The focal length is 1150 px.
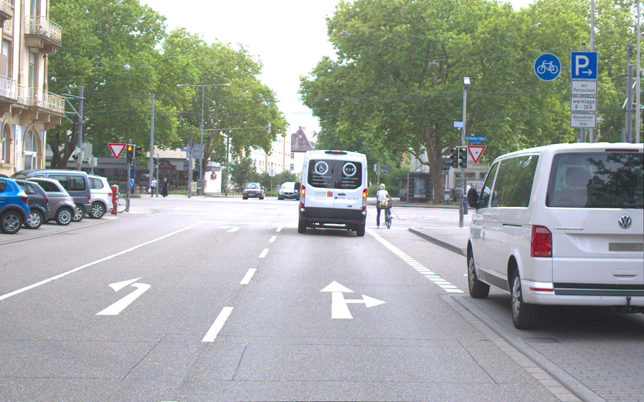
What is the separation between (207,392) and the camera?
8.48 metres

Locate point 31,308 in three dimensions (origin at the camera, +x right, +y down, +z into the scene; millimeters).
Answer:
(-3442, 1320, 13723)

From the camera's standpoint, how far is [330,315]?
13.4 metres

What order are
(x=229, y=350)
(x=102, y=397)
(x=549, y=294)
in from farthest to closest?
1. (x=549, y=294)
2. (x=229, y=350)
3. (x=102, y=397)

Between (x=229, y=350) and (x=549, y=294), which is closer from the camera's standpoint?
(x=229, y=350)

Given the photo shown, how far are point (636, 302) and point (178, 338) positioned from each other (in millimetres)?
4456

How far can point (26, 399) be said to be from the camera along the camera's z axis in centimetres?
810

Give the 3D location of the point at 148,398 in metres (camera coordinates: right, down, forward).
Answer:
(-1.21, 1.42, 8.12)

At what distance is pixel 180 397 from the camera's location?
27.3 feet

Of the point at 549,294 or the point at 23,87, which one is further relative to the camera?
the point at 23,87

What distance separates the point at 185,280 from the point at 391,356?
777 centimetres

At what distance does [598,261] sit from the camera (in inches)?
443

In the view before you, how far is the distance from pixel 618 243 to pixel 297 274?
857 cm

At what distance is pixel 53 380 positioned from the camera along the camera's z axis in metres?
8.81

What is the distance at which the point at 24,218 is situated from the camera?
31.3 m

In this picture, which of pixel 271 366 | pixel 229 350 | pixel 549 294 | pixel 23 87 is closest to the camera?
pixel 271 366

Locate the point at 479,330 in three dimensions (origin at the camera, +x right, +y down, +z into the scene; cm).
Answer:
(170, 141, 1221)

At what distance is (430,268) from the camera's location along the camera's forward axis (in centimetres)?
2158

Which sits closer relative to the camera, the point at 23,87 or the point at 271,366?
the point at 271,366

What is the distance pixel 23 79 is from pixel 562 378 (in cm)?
4782

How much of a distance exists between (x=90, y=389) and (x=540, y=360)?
4058mm

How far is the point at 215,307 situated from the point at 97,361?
13.8 feet

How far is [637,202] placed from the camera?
11.3 m
